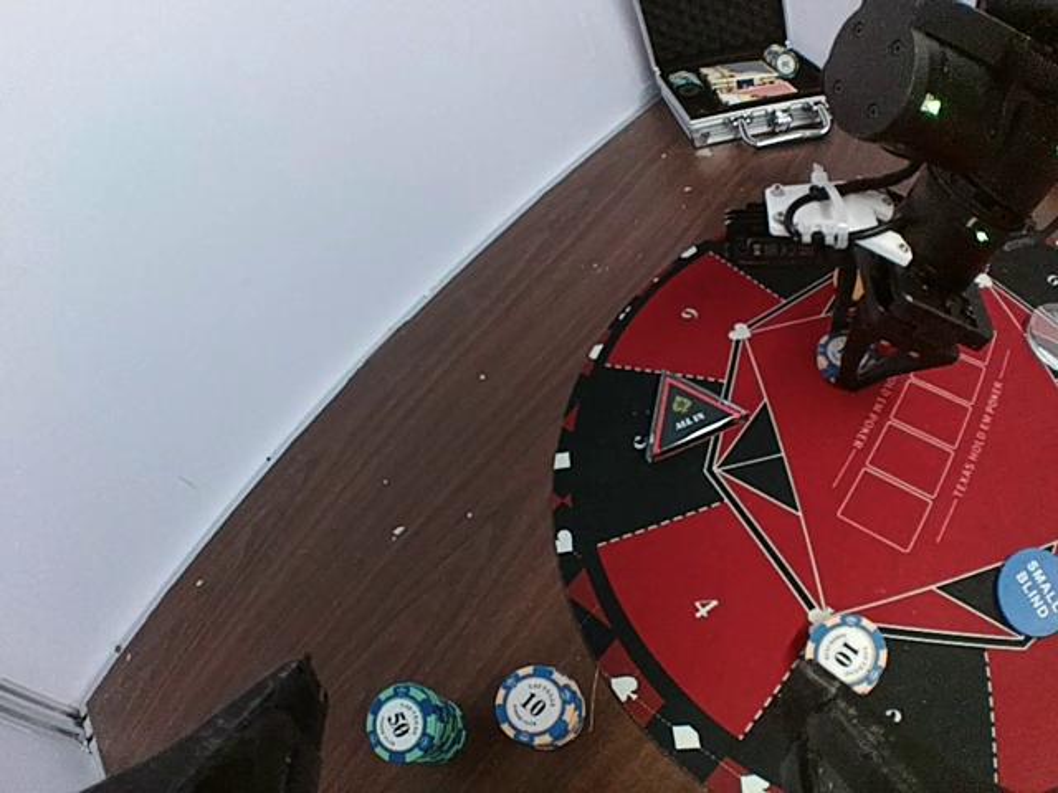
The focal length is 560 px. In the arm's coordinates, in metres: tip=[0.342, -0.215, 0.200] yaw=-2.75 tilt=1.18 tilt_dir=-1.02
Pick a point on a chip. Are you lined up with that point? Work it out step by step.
Chip: at (847, 643)
Going straight down, the gripper lands at: (684, 767)
Gap right in the picture ≈ 0.085 m
Gap up in the picture ≈ 0.044 m
Picture right, in the arm's axes = (cos(yaw), sin(yaw)) = (cos(-2.75), sin(-2.75)) = (-0.924, -0.382)
Picture up, in the arm's axes = (-sin(yaw), cos(yaw)) = (0.382, -0.924)
Move = gap right × picture right + gap up × picture up = 0.085 × (-0.924, -0.382) + 0.044 × (0.382, -0.924) = (-0.062, -0.073) m
Target = tip + move = (0.342, -0.215) + (-0.062, -0.073) = (0.280, -0.288) m
Distance to move = √((-0.062)² + (-0.073)²) = 0.096 m
Lined up (within 0.02 m)? 0.096 ≥ 0.02, so no
